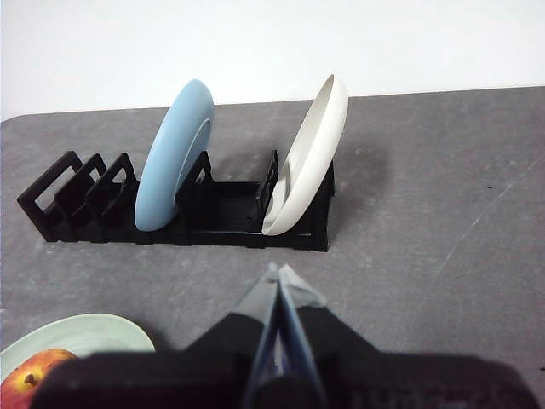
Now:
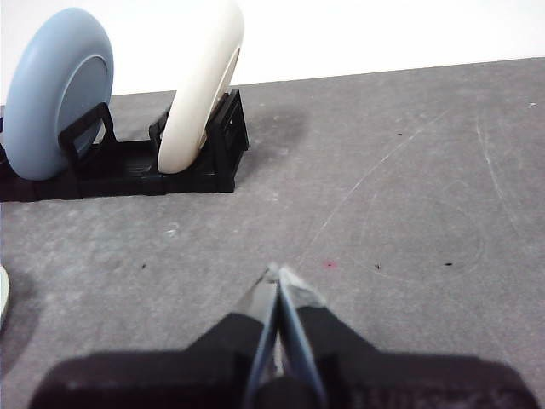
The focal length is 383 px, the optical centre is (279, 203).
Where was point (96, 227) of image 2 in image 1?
[210, 282]
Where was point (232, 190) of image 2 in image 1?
[325, 249]
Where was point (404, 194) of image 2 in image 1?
[497, 274]
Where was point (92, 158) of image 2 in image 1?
[196, 206]
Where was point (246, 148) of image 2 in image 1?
[333, 194]
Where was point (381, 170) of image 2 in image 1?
[472, 239]
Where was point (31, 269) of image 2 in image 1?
[164, 327]
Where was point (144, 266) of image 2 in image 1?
hidden
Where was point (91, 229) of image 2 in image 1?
[206, 285]
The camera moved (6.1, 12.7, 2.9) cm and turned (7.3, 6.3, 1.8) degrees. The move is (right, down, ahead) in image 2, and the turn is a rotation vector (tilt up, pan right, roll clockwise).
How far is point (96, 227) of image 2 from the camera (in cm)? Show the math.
Match in image 1: (210, 282)
Lens distortion: small
With the camera's turn undone = (210, 282) rotated by (-7.3, -6.3, -1.8) degrees = (166, 340)
Parallax in y = 340 - 227 = 113 px
Pixels from centre = 340 - 203 = 137 px
Depth = (focal length * move down - pixels from centre * move ahead) / parallax = (383 * 12.7 - 137 * 2.9) / 113 = (4864.1 - 397.3) / 113 = 4466.8 / 113 = 39.5 cm
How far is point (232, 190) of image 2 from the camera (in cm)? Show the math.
Match in image 1: (325, 249)
Lens distortion: small
With the camera's turn undone = (325, 249) rotated by (-7.3, -6.3, -1.8) degrees = (285, 298)
Parallax in y = 298 - 190 = 108 px
Pixels from centre = 298 - 203 = 95 px
Depth = (focal length * move down - pixels from centre * move ahead) / parallax = (383 * 12.7 - 95 * 2.9) / 108 = (4864.1 - 275.5) / 108 = 4588.6 / 108 = 42.5 cm
